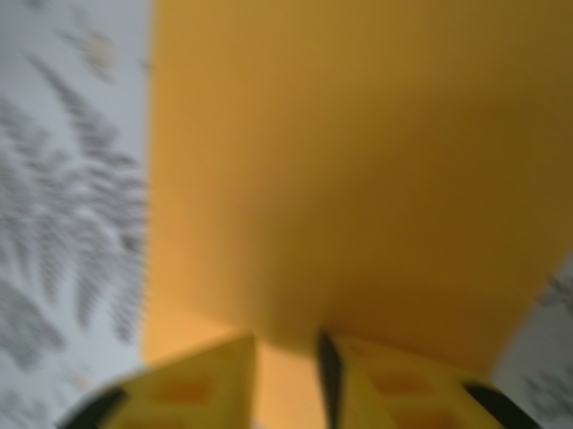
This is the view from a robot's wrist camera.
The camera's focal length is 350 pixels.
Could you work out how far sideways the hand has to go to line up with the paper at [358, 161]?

1.3 cm right

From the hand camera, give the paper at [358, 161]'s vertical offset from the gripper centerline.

5.1 cm up

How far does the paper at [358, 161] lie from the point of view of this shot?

7.1 cm

